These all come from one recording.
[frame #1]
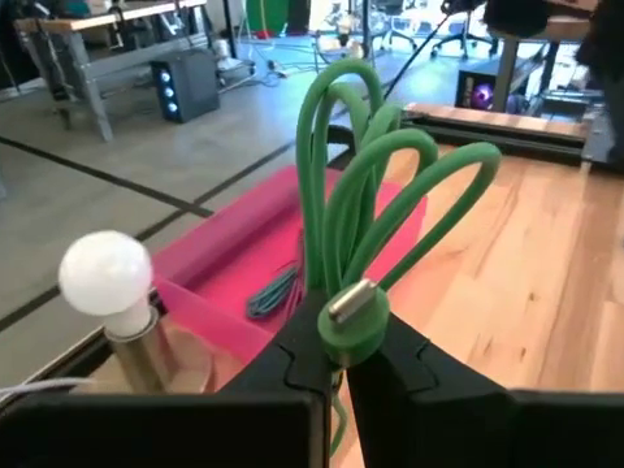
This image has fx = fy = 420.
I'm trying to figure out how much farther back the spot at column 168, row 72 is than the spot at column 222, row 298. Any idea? 2.92 m
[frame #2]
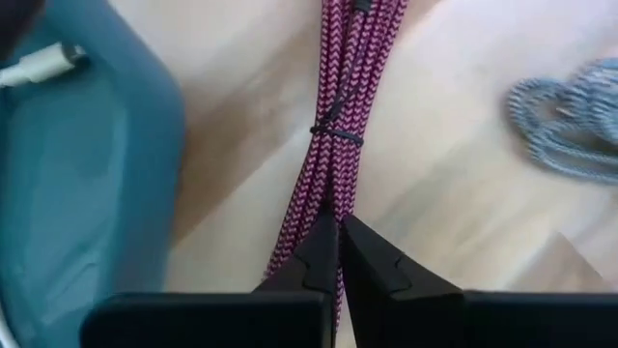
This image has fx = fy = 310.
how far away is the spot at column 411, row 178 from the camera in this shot 0.12 m
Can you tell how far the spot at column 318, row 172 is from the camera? 0.11 m
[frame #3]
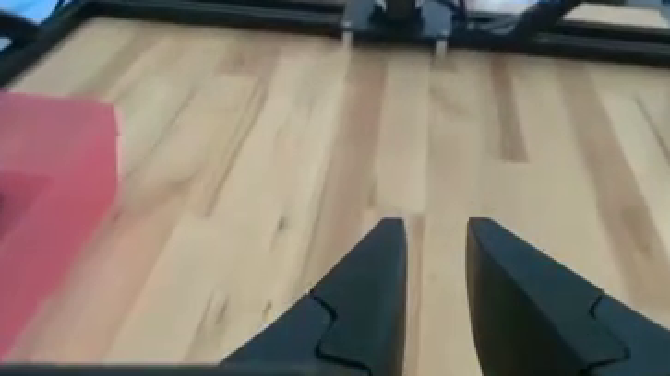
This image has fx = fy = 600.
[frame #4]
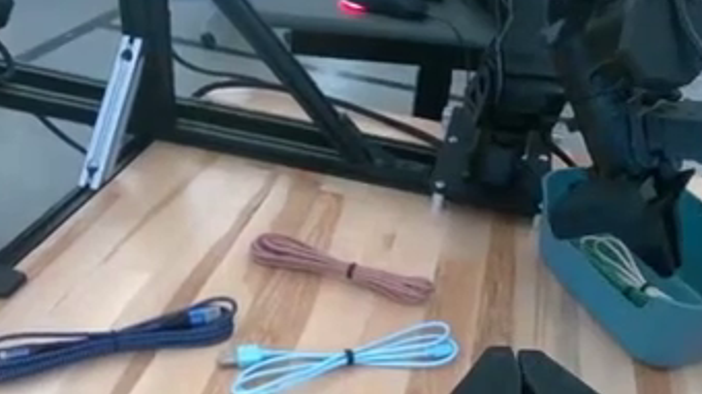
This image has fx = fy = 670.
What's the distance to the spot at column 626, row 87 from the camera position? 0.45 m
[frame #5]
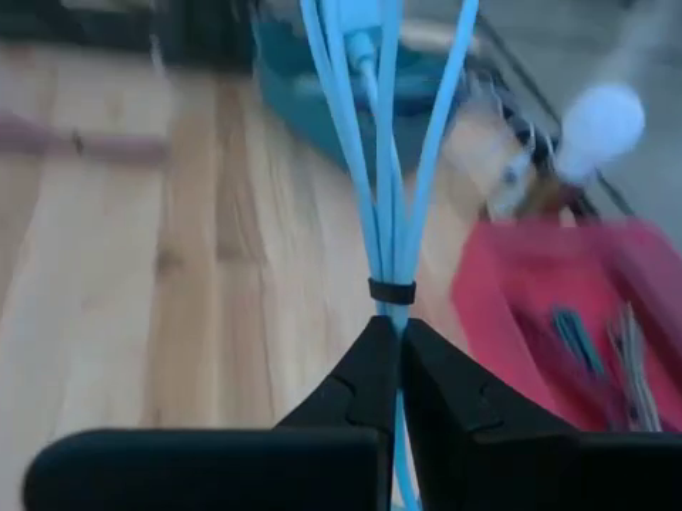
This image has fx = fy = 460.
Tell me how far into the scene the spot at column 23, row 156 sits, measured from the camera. 0.39 m
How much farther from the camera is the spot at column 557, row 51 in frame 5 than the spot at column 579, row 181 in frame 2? 3.08 m
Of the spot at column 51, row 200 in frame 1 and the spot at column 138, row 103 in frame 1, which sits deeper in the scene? The spot at column 138, row 103 in frame 1
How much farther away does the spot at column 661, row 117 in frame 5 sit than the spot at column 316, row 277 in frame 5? 2.50 m
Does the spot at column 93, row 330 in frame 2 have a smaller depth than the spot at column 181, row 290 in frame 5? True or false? True
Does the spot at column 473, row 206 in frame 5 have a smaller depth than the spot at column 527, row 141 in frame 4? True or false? True
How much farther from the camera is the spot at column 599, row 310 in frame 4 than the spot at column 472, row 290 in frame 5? 0.19 m
